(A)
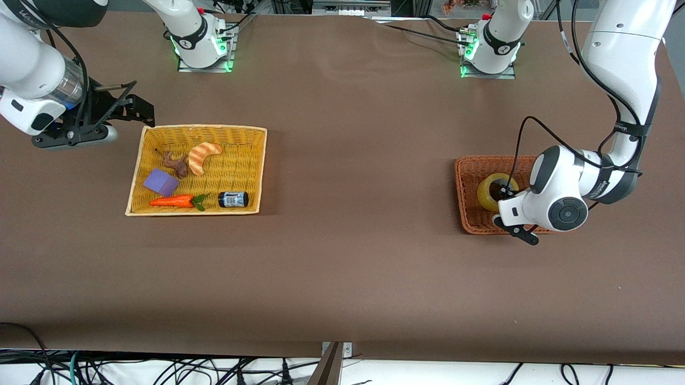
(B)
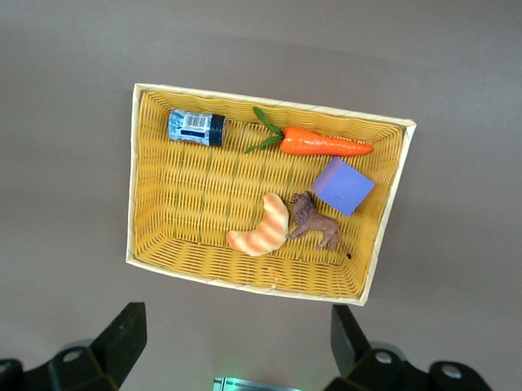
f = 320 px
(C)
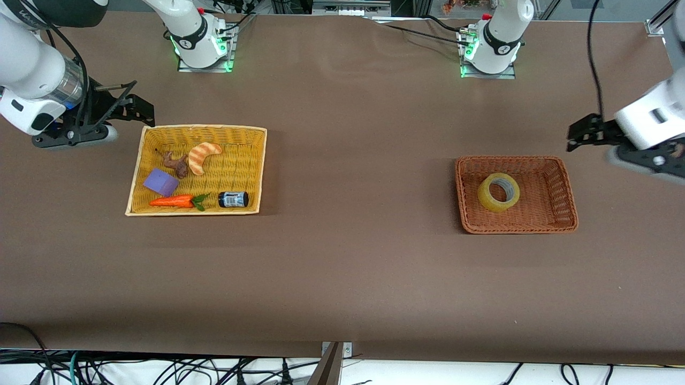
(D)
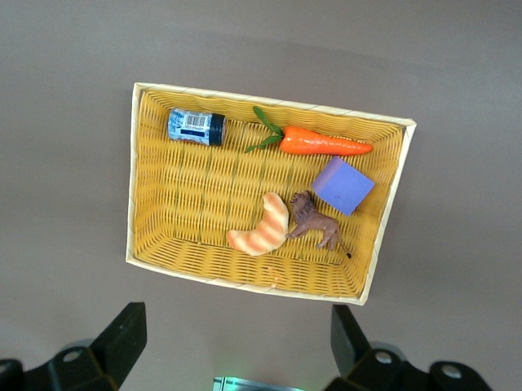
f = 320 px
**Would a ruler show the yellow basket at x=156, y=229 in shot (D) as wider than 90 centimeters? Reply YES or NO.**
NO

